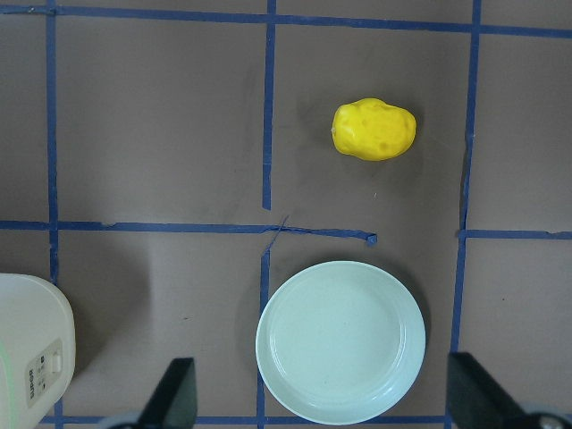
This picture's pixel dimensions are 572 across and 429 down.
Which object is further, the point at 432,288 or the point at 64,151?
the point at 432,288

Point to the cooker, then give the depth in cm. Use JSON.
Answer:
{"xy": [31, 349], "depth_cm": 37.8}

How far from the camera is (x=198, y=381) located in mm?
505

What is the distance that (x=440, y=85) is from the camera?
1.577 ft

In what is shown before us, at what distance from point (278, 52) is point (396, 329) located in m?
0.355

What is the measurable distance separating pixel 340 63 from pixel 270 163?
139 millimetres

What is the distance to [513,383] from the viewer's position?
20.63 inches

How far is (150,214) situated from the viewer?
0.481m

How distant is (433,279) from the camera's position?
0.505 m

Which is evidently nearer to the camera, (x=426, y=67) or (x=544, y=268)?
(x=426, y=67)

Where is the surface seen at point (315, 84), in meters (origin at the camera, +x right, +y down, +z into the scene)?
(0.028, -0.146, 0.475)

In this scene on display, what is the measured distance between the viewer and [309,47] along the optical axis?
470 mm

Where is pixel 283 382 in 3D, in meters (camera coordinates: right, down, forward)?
(-0.009, 0.205, 0.494)

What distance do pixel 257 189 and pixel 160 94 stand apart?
0.503 ft

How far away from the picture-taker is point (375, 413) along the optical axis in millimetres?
496

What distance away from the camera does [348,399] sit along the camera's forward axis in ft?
1.661

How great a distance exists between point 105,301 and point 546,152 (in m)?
0.557
